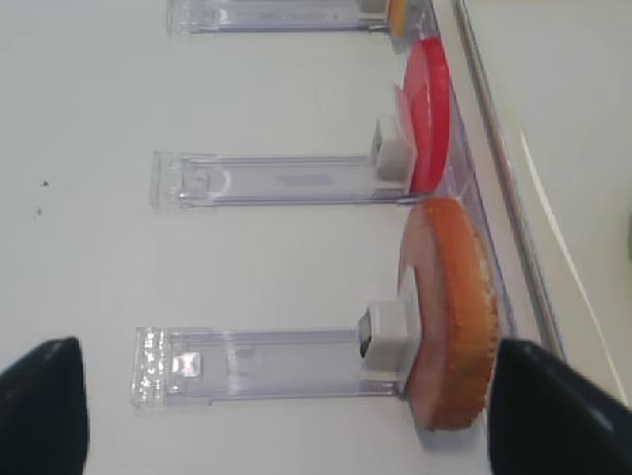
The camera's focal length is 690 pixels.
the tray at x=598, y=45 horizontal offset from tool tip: Right by 8.6 inches.
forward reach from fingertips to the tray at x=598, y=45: 14.7 inches.
